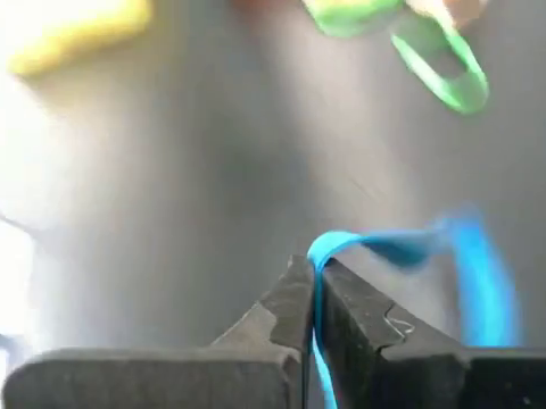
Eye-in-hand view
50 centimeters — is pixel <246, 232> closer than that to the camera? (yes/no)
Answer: Yes
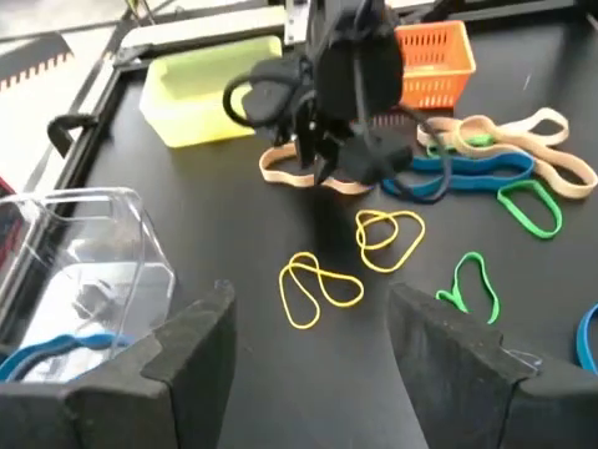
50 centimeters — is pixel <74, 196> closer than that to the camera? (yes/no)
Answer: Yes
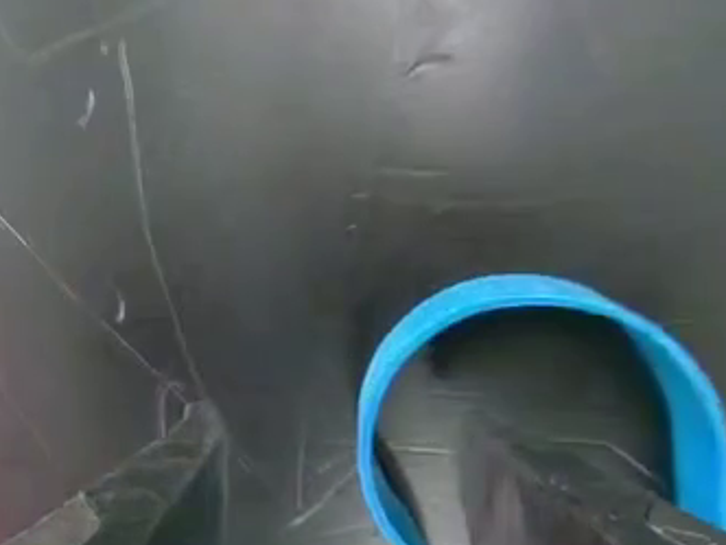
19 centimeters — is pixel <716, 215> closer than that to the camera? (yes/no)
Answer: Yes
